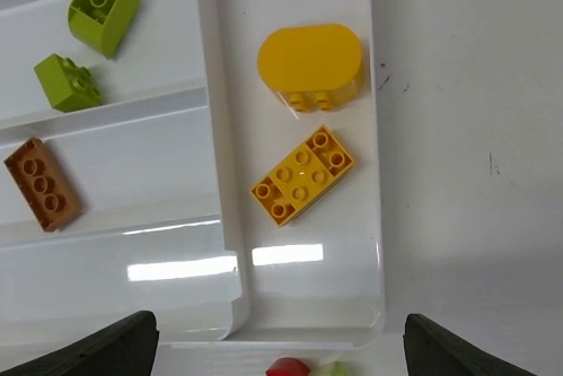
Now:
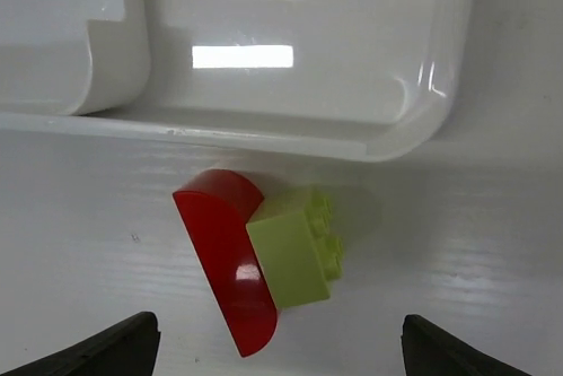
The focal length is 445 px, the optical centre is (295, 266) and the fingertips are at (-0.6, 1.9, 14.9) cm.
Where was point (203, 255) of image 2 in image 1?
out of view
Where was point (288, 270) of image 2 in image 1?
out of view
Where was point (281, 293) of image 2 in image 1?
out of view
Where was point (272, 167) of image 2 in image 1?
[313, 355]
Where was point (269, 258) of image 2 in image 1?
out of view
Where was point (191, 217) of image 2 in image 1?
out of view
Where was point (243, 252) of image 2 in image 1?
out of view
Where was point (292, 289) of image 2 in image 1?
out of view
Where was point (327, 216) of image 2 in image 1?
out of view
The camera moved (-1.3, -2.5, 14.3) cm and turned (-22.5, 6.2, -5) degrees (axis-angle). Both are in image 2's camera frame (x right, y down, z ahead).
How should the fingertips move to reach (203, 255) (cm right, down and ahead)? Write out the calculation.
Match in image 1: out of view, so can't triangulate
Estimated depth ≈ 14.4 cm
Right of the camera = (x - centre x) · depth / focal length = (203 - 295) · 14.4 / 445 = -3.0 cm
Down from the camera = (y - centre y) · depth / focal length = (255 - 266) · 14.4 / 445 = -0.4 cm
From the fingertips = (right, down, depth) - fingertips = (-3.0, -0.4, 14.4) - (-0.6, 1.9, 14.9) = (-2.4, -2.3, -0.5) cm
Would closing now pinch that exact spot? no
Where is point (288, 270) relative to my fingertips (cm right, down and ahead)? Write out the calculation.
Match in image 1: out of view, so can't triangulate
Estimated depth ≈ 14.2 cm
Right of the camera = (x - centre x) · depth / focal length = (288 - 295) · 14.2 / 445 = -0.2 cm
Down from the camera = (y - centre y) · depth / focal length = (270 - 266) · 14.2 / 445 = 0.1 cm
From the fingertips = (right, down, depth) - fingertips = (-0.2, 0.1, 14.2) - (-0.6, 1.9, 14.9) = (0.4, -1.8, -0.7) cm
Would closing now pinch that exact spot? maybe
